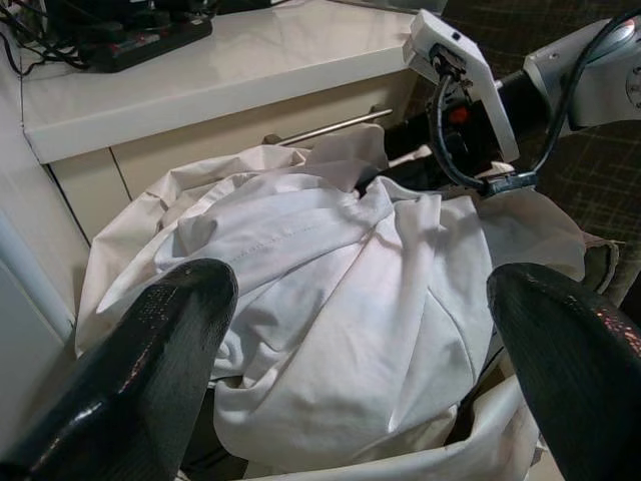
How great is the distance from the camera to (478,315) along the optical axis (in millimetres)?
222

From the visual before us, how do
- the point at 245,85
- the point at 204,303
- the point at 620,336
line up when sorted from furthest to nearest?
1. the point at 245,85
2. the point at 204,303
3. the point at 620,336

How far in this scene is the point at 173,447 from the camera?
2.81 inches

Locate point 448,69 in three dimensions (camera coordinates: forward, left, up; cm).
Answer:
(24.2, -7.5, 10.4)

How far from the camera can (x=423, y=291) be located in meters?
0.219

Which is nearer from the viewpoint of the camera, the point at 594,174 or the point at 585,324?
the point at 585,324

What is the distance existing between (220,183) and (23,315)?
0.585 ft

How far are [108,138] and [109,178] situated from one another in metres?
0.050

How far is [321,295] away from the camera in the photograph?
224mm

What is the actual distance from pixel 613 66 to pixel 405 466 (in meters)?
0.256

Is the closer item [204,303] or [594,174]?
[204,303]

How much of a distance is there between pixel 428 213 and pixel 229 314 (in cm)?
17.4

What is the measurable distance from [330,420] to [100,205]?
0.429 meters

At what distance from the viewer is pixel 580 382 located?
6.7 cm

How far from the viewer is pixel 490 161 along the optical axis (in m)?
0.278

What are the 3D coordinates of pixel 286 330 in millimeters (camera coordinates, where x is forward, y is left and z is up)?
(214, 20, -47)

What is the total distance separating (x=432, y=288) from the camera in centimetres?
22.6

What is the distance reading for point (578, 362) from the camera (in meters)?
0.068

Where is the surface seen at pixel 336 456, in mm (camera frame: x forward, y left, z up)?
(187, -5, -100)

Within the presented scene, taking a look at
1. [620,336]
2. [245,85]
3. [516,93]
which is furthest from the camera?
[245,85]

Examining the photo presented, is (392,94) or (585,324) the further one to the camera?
(392,94)

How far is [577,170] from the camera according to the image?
1.428 ft

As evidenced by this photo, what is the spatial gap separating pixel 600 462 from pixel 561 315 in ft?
0.077
